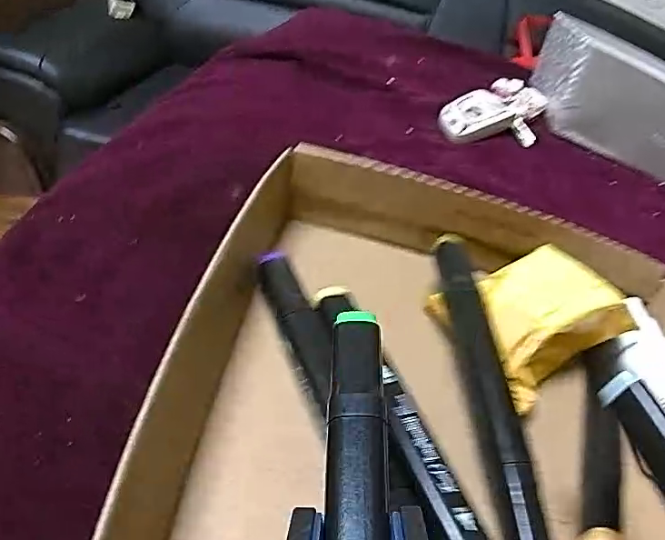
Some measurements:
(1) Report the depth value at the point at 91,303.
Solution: 0.187 m
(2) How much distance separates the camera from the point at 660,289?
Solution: 0.248 m
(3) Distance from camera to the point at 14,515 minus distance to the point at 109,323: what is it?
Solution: -0.061 m
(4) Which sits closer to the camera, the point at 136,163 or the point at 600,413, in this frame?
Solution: the point at 600,413
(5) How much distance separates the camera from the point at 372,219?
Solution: 0.257 m
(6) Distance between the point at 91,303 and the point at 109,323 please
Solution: 0.012 m
